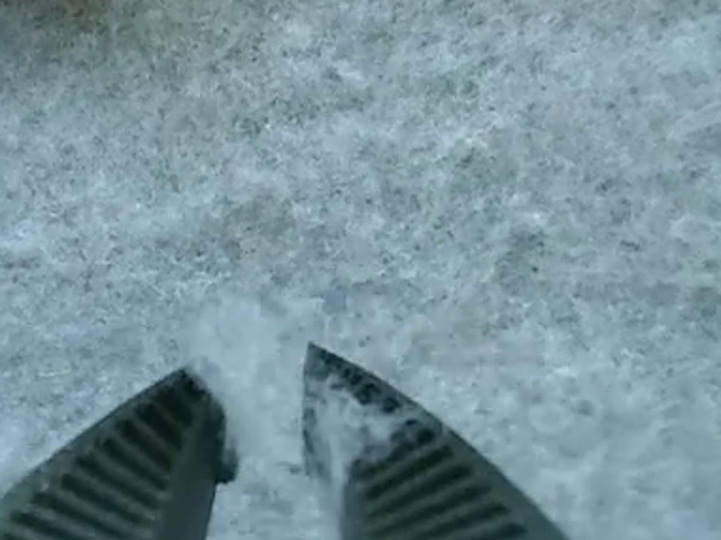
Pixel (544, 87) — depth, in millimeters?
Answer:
147
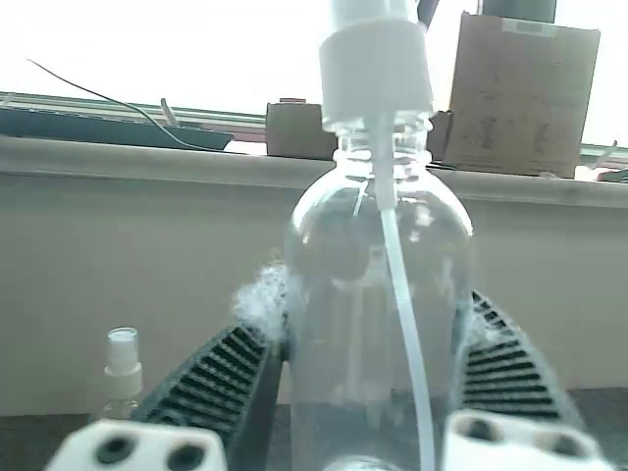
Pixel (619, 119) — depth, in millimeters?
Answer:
970
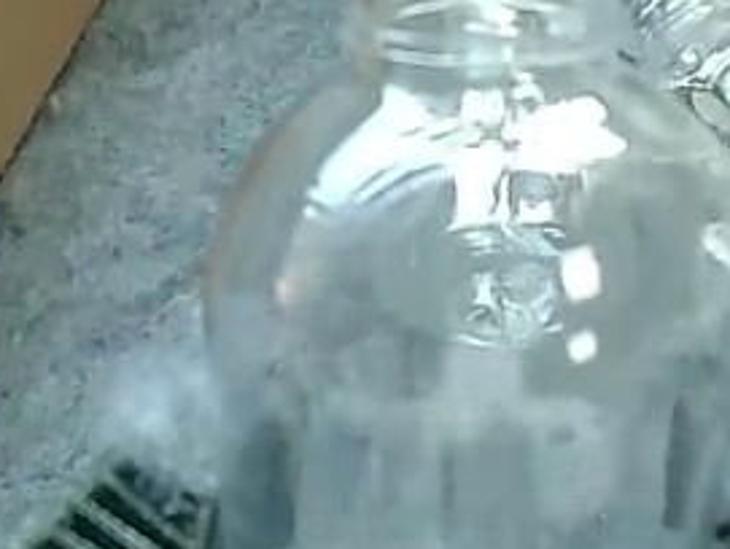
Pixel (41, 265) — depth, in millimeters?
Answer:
229
